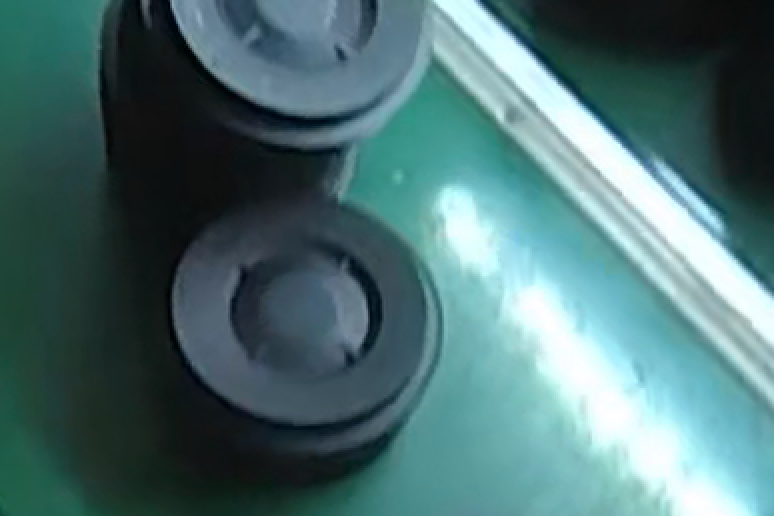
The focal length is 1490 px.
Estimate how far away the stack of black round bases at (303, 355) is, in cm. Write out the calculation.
Edge pixels: (303, 196), (303, 480)
Real size ≈ 13.1 cm
Apparent size = 480 − 196 = 284 px
Depth = focal length × real size ÷ apparent size = 1490 × 13.1 ÷ 284 = 68.7 cm
